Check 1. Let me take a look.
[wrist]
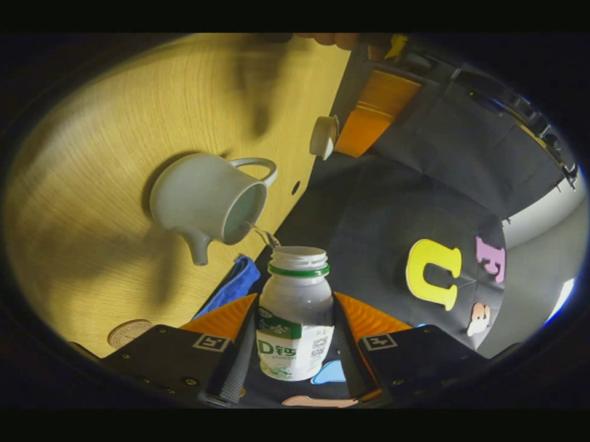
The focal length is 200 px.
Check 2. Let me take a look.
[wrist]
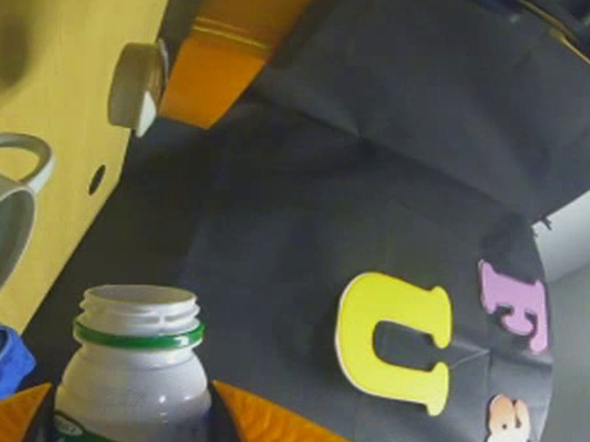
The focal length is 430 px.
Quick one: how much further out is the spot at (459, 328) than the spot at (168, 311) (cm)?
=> 70.1 centimeters
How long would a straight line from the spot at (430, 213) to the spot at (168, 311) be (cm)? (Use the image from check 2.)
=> 92.7 centimeters
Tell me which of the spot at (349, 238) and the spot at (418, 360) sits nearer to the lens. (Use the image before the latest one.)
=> the spot at (418, 360)
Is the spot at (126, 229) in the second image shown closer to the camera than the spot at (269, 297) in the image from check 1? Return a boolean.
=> false
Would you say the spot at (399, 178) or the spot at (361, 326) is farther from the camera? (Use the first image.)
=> the spot at (399, 178)
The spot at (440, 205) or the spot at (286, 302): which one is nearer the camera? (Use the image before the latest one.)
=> the spot at (286, 302)
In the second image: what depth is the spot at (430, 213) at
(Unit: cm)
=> 96.8 centimeters
